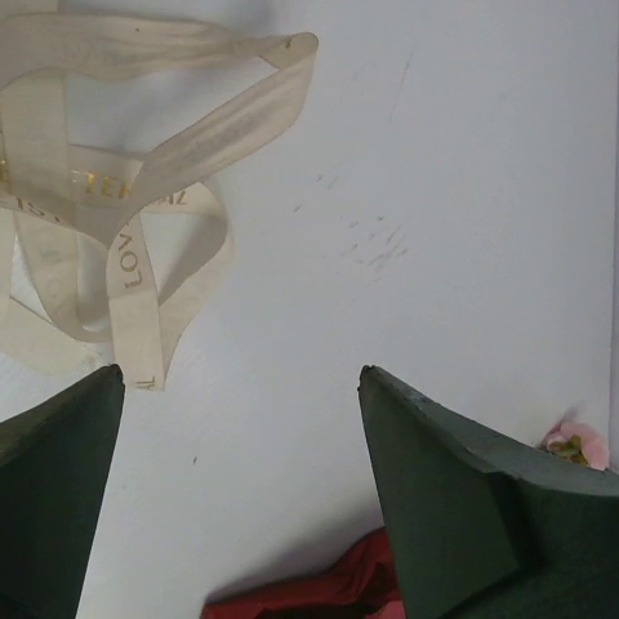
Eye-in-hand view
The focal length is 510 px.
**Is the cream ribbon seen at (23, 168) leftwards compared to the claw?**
yep

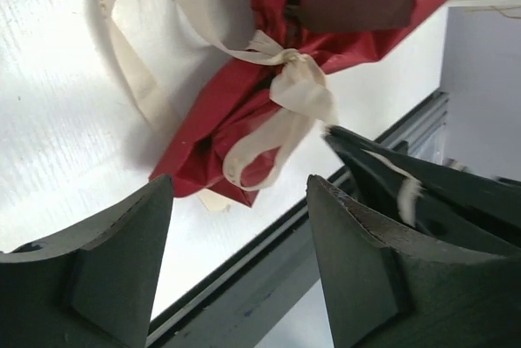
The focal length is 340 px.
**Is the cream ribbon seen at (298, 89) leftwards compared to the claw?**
nope

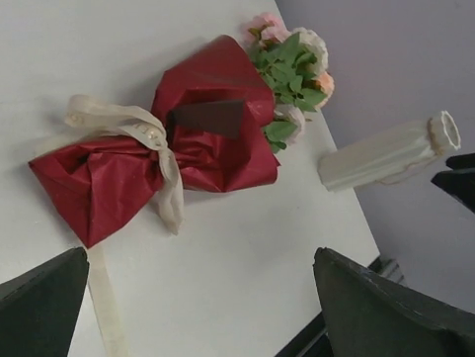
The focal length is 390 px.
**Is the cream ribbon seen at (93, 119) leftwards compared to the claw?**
yep

